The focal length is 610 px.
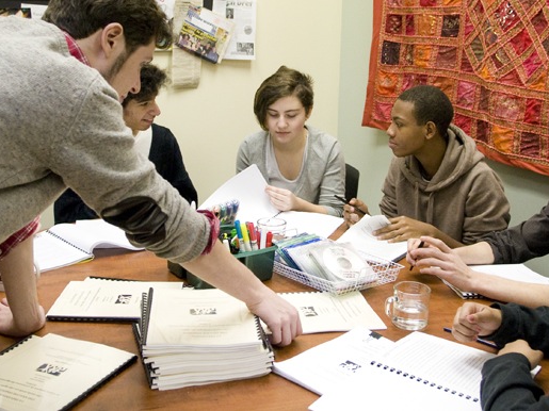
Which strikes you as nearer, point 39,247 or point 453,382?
point 453,382

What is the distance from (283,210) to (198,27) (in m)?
1.54

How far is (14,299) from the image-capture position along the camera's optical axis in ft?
4.02

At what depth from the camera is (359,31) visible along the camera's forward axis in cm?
354

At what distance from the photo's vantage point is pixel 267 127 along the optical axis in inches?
106

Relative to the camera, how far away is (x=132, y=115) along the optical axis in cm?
236

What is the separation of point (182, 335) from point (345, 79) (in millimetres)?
2849

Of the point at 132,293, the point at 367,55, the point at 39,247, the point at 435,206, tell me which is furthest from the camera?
the point at 367,55

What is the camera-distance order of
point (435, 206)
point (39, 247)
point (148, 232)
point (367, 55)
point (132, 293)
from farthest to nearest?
1. point (367, 55)
2. point (435, 206)
3. point (39, 247)
4. point (132, 293)
5. point (148, 232)

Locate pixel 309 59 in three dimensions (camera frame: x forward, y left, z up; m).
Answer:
(3.63, -0.21, 0.88)

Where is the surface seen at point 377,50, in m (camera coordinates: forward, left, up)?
(3.35, -0.58, 0.86)

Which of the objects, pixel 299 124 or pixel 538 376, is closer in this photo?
pixel 538 376

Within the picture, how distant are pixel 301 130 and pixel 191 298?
1.50m

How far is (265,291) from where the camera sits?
1.20 metres

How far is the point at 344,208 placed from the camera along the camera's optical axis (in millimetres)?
2088

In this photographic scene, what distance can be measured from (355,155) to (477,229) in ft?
5.56

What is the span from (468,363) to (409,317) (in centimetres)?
20

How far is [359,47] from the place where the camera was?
3.55 meters

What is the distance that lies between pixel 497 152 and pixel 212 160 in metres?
1.61

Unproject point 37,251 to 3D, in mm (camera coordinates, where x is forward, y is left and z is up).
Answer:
(1714, 658, -129)

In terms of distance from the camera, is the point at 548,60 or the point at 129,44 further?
the point at 548,60

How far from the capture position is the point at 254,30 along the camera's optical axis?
3433mm

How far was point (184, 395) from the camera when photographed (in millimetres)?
1036
